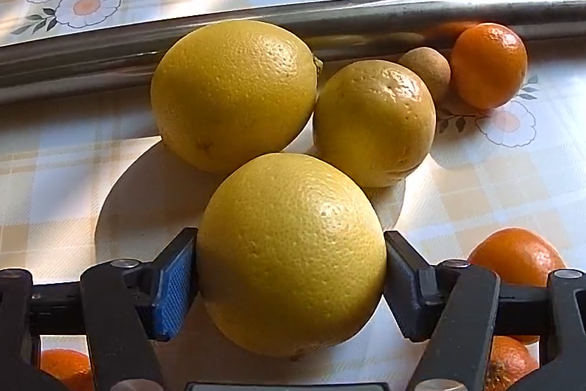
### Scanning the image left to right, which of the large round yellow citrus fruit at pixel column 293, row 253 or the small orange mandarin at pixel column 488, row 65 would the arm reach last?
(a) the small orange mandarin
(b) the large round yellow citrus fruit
a

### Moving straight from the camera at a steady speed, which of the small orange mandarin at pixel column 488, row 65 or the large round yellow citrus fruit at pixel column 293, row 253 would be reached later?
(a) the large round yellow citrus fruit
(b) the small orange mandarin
b

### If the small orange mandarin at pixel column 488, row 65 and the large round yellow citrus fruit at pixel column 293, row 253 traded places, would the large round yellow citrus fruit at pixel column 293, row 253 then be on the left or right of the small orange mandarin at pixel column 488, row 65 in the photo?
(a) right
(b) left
a

